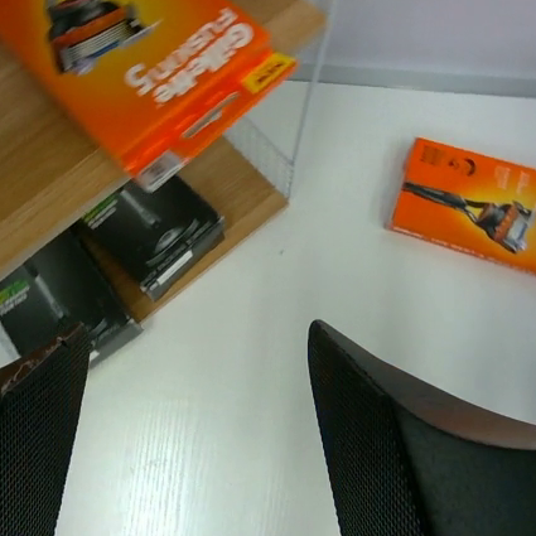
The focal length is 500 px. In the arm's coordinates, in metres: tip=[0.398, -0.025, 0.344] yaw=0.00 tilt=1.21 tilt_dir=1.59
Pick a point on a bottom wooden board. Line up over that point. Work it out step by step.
Bottom wooden board: pixel (221, 174)
Spot straight below the gripper: (220, 404)
Error right in the image ≈ 0.006 m
Error up in the image ≈ 0.232 m
Image right, in the arm's axes = (cos(yaw), sin(yaw)) = (cos(0.00), sin(0.00)) = (1.000, 0.000)
Image up, in the arm's axes = (-sin(yaw), cos(yaw)) = (0.000, 1.000)
Move = error right × image right + error up × image up = 0.006 × (1.000, 0.000) + 0.232 × (0.000, 1.000) = (0.006, 0.232) m
New position = tip + move = (0.398, -0.025) + (0.006, 0.232) = (0.404, 0.207) m
Length of the move = √(0.006² + 0.232²) = 0.232 m
Lined up already (within 0.02 m)? 0.232 ≥ 0.02, so no
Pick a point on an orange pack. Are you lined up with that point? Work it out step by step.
Orange pack: pixel (498, 211)
Spot straight below the gripper: (220, 404)
Error right in the image ≈ 0.274 m
Error up in the image ≈ 0.174 m
Image right, in the arm's axes = (cos(yaw), sin(yaw)) = (cos(0.00), sin(0.00)) = (1.000, 0.000)
Image up, in the arm's axes = (-sin(yaw), cos(yaw)) = (0.000, 1.000)
Move = error right × image right + error up × image up = 0.274 × (1.000, 0.000) + 0.174 × (0.000, 1.000) = (0.274, 0.174) m
New position = tip + move = (0.398, -0.025) + (0.274, 0.174) = (0.672, 0.149) m
Length of the move = √(0.274² + 0.174²) = 0.325 m
Lined up (within 0.02 m)? 0.325 ≥ 0.02, so no
